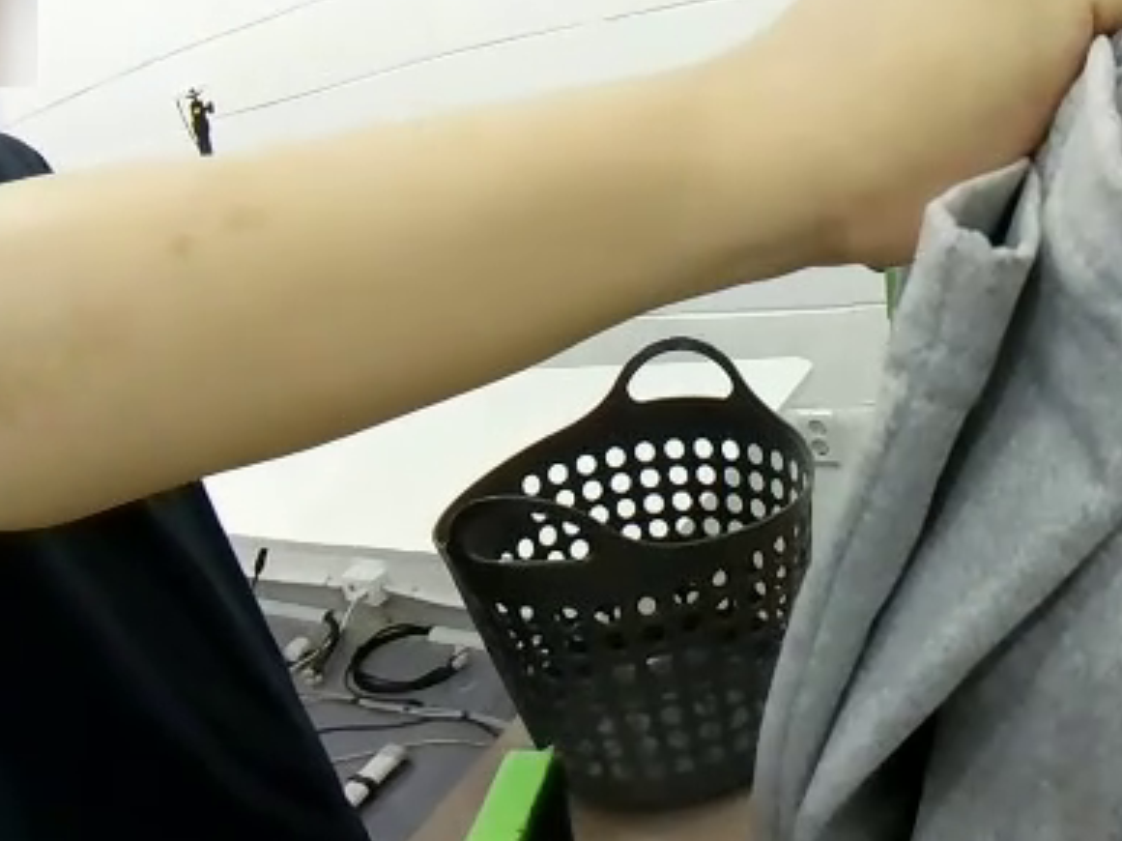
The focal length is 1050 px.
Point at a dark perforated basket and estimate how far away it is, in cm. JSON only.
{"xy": [627, 561], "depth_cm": 54.9}
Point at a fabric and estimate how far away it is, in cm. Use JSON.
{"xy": [73, 691], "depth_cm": 49.4}
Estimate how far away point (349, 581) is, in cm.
275.4
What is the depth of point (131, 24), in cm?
223.3
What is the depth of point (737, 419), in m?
0.720
